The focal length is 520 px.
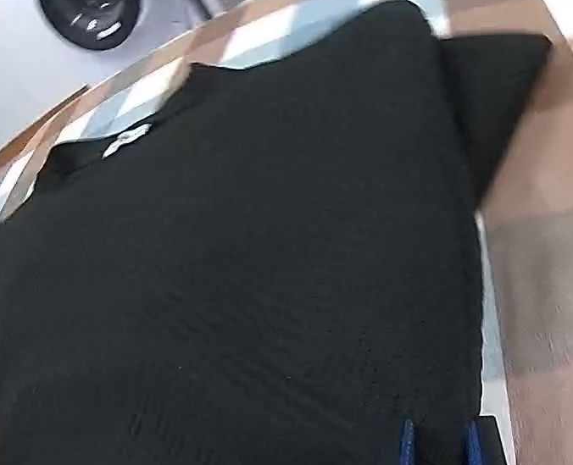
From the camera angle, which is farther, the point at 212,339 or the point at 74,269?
the point at 74,269

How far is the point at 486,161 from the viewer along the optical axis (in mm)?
212

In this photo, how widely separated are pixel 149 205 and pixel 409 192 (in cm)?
15.5

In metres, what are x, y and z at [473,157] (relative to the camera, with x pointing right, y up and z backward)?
(0.078, 0.033, -0.212)

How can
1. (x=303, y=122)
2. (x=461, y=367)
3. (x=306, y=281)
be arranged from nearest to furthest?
(x=461, y=367) → (x=306, y=281) → (x=303, y=122)

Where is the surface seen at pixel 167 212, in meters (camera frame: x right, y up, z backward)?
(-0.063, 0.012, -0.269)

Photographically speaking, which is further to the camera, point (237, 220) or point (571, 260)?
point (237, 220)

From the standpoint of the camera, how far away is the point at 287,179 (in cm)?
23.3

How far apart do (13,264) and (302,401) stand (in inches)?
11.43

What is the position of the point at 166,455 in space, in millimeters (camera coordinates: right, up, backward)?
(-48, -79, -178)

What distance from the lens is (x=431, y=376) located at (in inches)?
5.66

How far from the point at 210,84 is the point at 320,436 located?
0.298m

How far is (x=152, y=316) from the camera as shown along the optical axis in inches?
8.82

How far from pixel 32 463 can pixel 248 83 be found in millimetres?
244

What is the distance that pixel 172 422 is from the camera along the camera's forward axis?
0.607 feet

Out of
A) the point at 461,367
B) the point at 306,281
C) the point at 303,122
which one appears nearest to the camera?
the point at 461,367

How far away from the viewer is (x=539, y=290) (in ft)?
0.551

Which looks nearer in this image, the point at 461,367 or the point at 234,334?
the point at 461,367

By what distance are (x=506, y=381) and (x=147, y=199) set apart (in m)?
0.215

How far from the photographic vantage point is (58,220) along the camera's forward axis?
0.350m

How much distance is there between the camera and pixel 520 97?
22.3 cm

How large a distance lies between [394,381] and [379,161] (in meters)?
0.095

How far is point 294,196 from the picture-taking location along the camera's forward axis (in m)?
0.222
